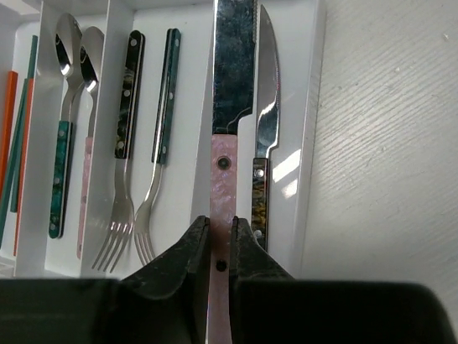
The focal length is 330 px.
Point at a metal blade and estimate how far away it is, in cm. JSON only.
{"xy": [268, 98], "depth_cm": 25.7}
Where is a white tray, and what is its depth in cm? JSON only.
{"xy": [151, 8], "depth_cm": 29.2}
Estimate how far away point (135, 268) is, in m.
0.294
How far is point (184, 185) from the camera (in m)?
0.280
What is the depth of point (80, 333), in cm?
3.1
